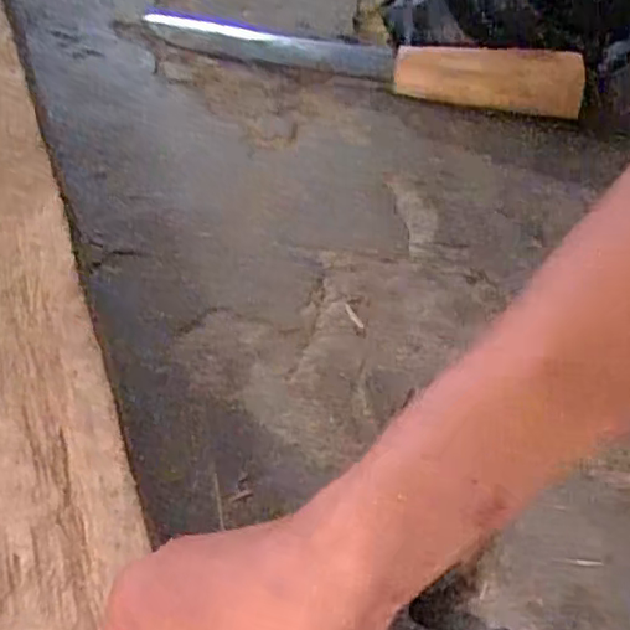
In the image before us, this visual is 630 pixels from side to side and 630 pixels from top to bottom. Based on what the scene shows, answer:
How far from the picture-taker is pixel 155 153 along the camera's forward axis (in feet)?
1.720

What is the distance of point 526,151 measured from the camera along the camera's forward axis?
550 millimetres

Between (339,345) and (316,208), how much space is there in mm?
100

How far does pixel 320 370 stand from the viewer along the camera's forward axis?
0.445 m

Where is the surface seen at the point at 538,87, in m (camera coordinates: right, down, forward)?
(0.155, -0.158, 0.544)

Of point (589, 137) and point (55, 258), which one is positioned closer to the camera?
point (55, 258)

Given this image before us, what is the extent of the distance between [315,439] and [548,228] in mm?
214

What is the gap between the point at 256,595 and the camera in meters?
0.233

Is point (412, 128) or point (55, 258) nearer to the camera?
point (55, 258)

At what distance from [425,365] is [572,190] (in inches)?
7.01

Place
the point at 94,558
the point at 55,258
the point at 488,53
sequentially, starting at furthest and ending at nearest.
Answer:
the point at 488,53 > the point at 55,258 > the point at 94,558

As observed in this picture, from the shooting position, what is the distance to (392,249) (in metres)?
0.491

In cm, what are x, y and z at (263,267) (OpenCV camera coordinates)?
(-3.1, -2.9, 47.9)

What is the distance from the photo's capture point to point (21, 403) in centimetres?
36.7

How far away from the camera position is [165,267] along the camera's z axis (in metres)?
0.473

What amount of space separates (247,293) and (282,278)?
0.077ft

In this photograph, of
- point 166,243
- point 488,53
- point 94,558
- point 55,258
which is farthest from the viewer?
point 488,53

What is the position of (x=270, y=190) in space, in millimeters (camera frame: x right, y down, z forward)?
(-29, -82, 515)

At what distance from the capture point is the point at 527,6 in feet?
2.152

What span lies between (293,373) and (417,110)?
0.226m

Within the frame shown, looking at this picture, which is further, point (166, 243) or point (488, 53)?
point (488, 53)

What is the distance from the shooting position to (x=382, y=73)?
563 millimetres

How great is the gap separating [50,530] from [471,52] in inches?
16.15
